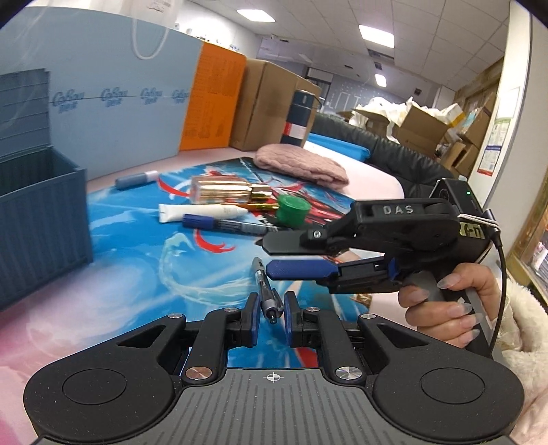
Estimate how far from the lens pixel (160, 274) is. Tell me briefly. From the lens, pixel (160, 274) is about 22.2 centimeters away.
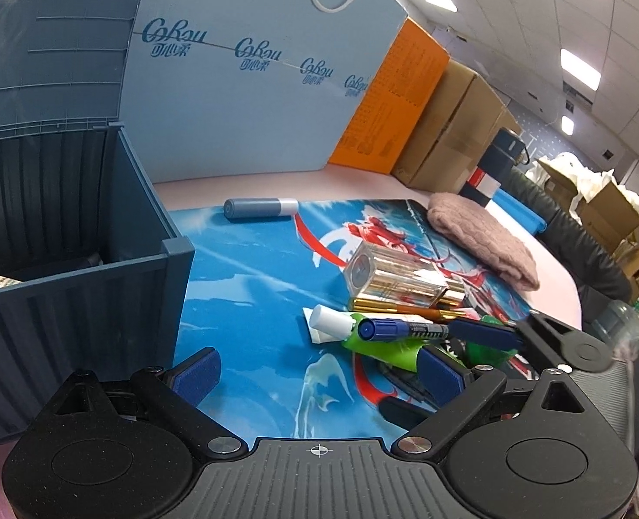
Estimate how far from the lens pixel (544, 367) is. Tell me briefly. From the lens, pixel (544, 367) is about 16.2 centimeters away.
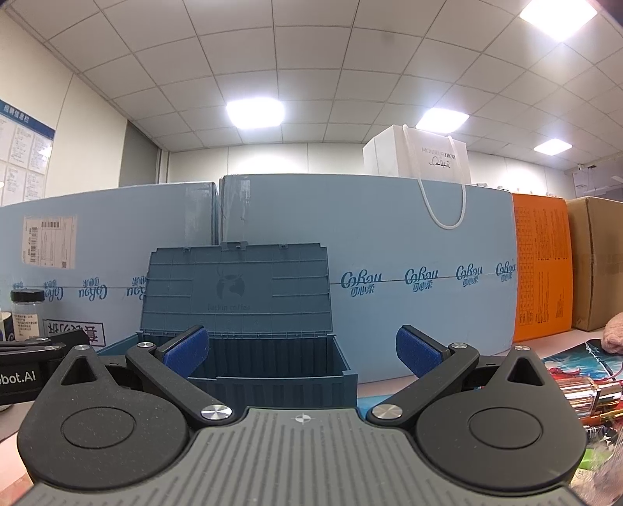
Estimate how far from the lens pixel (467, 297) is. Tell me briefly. From the lens, pixel (467, 297) is about 37.8 centimeters away.
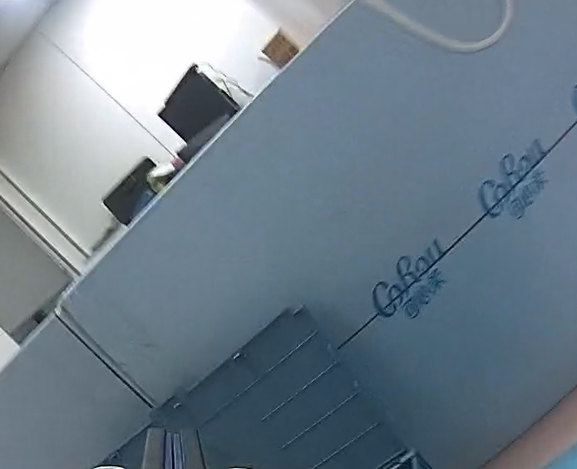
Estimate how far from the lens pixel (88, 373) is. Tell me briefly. From the lens, pixel (88, 373) is about 39.7 centimeters away.
